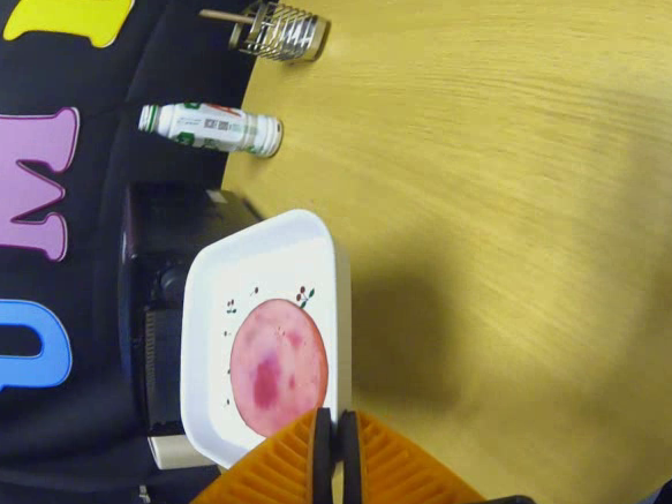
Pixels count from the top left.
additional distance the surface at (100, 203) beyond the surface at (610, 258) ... 51.9 centimeters
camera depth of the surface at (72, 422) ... 77.3 centimeters
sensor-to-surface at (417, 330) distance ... 30.6 centimeters
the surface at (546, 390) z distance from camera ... 20.5 centimeters
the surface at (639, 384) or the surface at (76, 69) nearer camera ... the surface at (639, 384)
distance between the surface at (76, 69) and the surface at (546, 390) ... 93.4 centimeters
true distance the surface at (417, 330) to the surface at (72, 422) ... 106.4 centimeters
